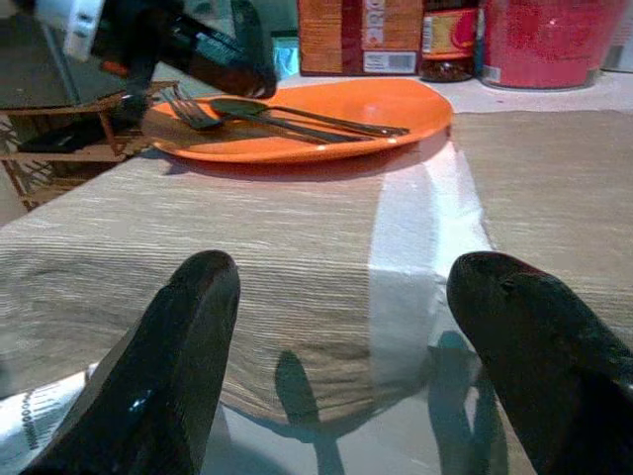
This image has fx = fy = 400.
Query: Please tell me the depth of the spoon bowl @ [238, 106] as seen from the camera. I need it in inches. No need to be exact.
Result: 13 inches
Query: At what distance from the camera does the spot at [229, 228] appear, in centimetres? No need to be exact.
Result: 18 centimetres
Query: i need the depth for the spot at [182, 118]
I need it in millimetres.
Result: 307 millimetres
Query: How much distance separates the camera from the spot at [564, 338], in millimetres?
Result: 63 millimetres
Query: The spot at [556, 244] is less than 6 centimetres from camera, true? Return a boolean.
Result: false
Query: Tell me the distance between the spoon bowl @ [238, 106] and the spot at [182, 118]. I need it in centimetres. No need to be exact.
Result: 5 centimetres
